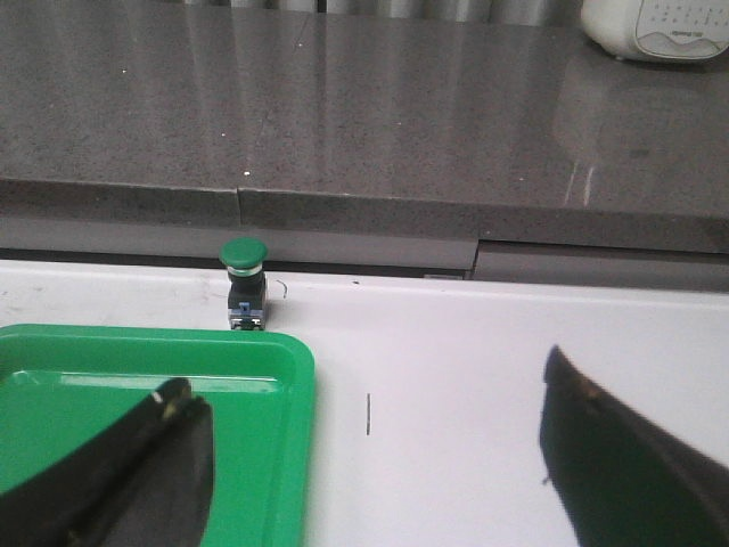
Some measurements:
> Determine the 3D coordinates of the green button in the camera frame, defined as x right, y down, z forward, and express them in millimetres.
[-96, -5, 455]
